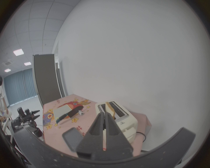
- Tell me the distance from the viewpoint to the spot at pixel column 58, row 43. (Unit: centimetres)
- 128.7 cm
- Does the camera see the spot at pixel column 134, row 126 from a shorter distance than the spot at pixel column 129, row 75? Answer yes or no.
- yes
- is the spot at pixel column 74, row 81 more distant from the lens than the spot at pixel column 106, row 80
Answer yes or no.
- yes
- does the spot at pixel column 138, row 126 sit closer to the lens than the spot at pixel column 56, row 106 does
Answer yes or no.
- yes
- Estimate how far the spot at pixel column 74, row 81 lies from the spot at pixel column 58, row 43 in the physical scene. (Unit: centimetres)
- 165.7 cm
